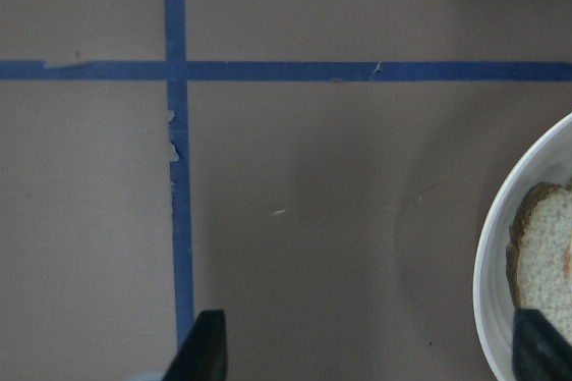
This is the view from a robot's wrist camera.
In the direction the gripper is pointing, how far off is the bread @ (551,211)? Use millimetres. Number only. 79
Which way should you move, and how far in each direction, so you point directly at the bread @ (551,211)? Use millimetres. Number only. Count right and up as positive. (98, 20)
